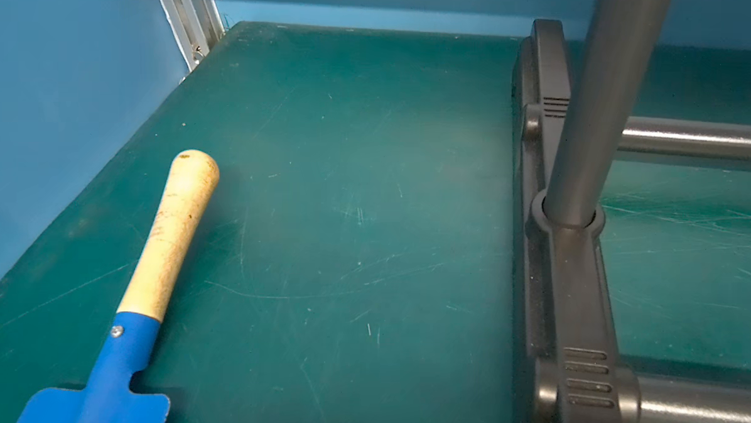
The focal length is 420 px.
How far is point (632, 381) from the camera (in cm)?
13.6
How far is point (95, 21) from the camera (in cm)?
30.9
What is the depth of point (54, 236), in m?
0.228
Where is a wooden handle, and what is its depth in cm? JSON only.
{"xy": [191, 184], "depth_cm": 20.9}
